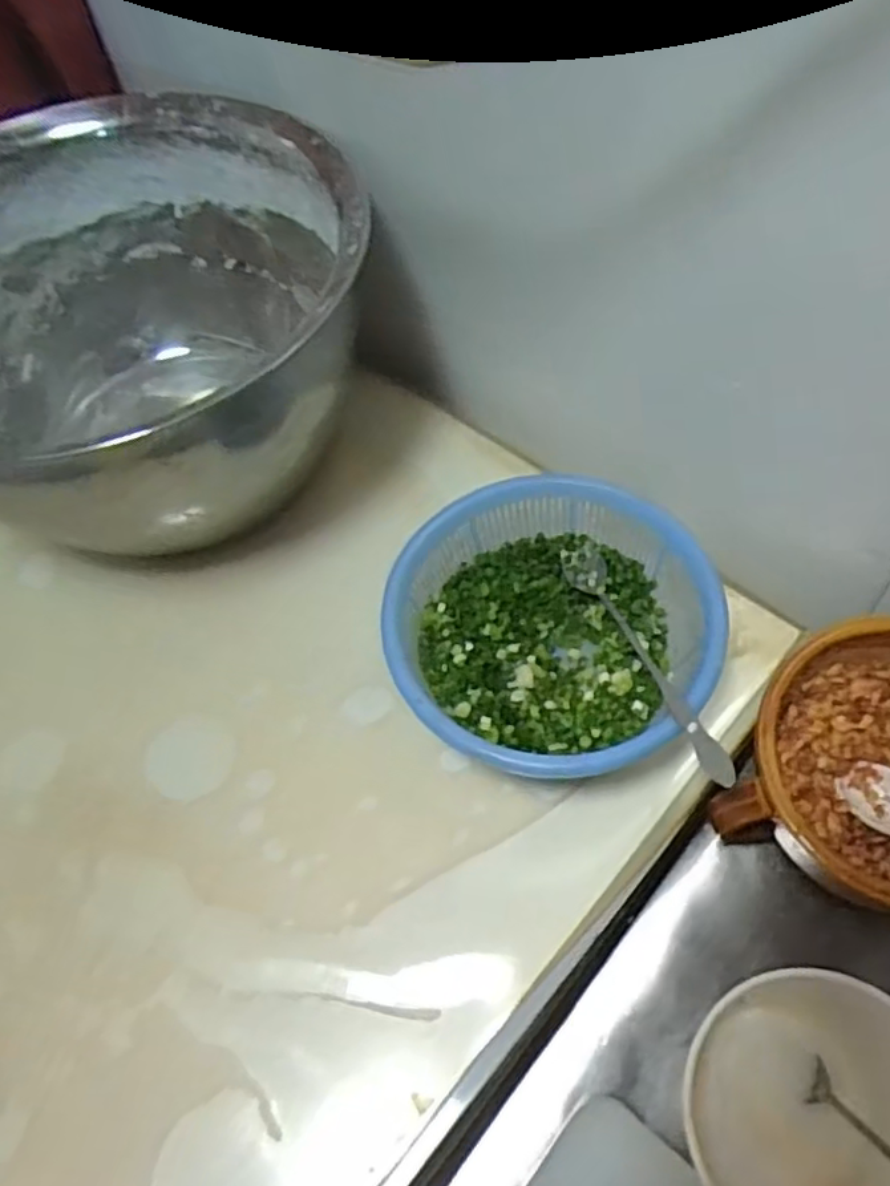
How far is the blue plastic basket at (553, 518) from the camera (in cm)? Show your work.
Endpoints: (379, 627), (728, 627)
True span ≈ 19.9 cm
Apparent span = 728 - 379 = 349 px
Focal length ≈ 830 px
Depth = focal length · true span / apparent span = 830 · 19.9 / 349 = 47.3 cm
